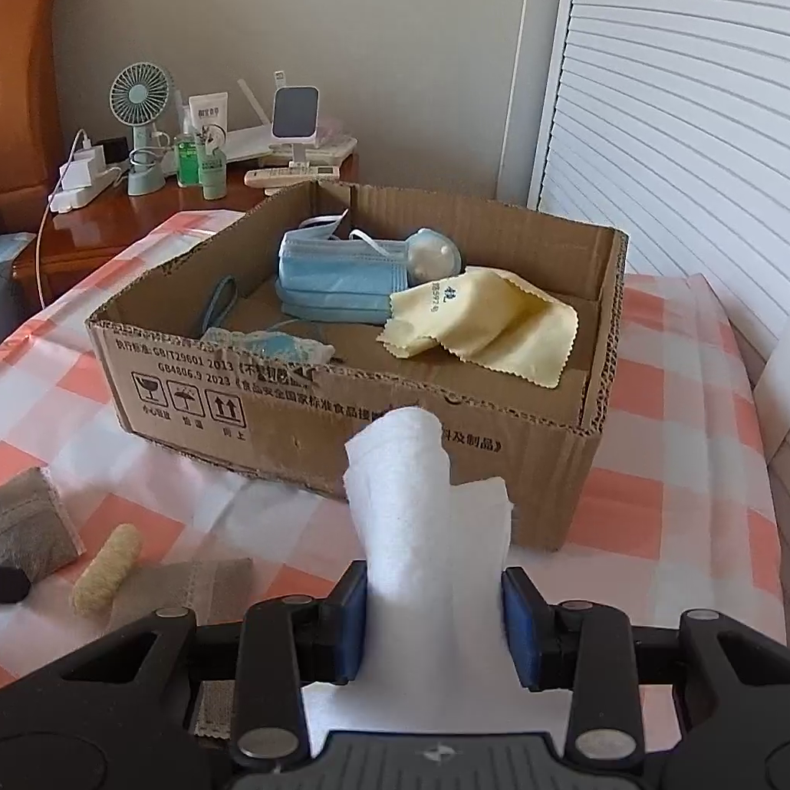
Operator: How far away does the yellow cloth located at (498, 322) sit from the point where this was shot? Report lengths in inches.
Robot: 13.4 in
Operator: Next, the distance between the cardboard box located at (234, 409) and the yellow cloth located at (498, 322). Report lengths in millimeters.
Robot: 167 mm
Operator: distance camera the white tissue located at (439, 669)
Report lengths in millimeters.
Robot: 115 mm
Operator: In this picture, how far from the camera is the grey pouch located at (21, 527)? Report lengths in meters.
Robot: 0.220 m
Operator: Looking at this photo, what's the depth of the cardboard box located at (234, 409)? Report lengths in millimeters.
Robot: 254 mm
